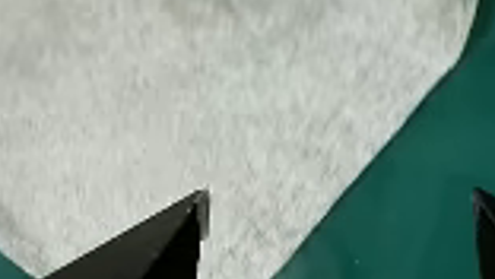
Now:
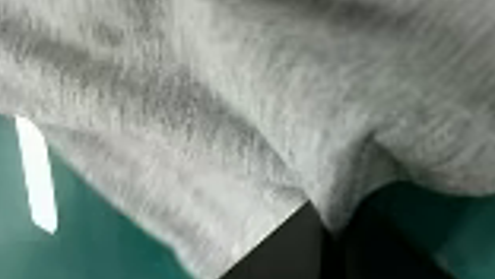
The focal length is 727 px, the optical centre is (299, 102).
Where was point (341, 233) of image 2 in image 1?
on the gripper
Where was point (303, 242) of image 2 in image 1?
on the gripper
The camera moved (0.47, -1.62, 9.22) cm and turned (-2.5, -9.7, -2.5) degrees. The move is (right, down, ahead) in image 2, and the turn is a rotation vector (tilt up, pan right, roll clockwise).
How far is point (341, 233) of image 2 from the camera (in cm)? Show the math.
In image 1: it moves with the camera, so can't triangulate
Depth ~ 14.5 cm
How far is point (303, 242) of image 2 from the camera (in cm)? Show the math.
In image 1: it moves with the camera, so can't triangulate
Depth ~ 13.5 cm
